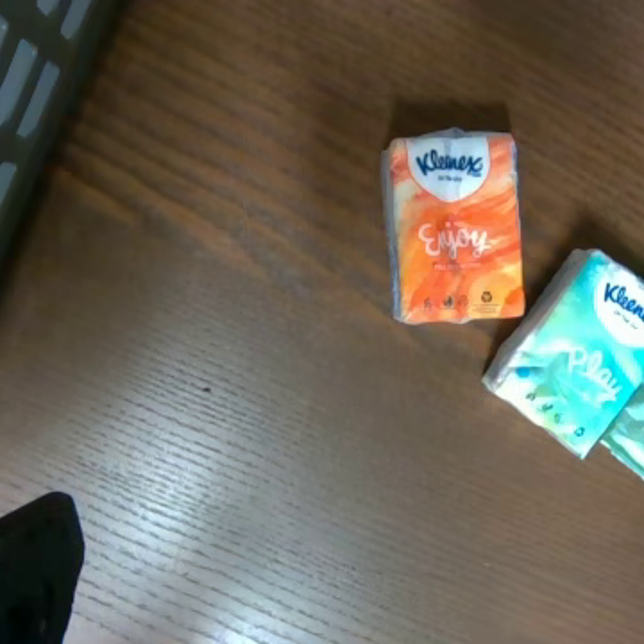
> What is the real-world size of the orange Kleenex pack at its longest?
8cm
